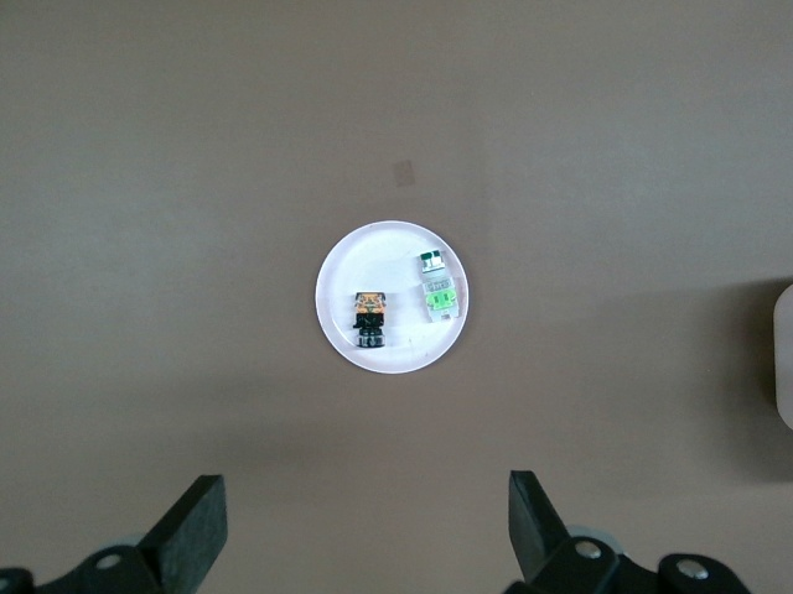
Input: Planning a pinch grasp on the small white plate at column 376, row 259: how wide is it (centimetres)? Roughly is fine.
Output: Maybe 19 centimetres.
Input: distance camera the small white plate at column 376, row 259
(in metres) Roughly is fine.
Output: About 0.59 metres from the camera.
